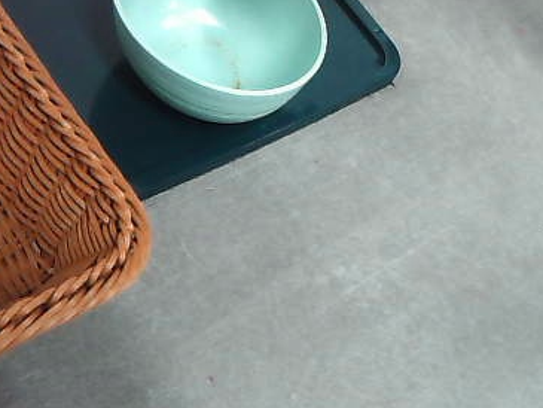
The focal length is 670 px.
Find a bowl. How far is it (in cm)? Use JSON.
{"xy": [220, 32], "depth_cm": 43.6}
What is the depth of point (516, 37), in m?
0.568
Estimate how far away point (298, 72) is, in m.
0.401
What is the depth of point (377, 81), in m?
0.473
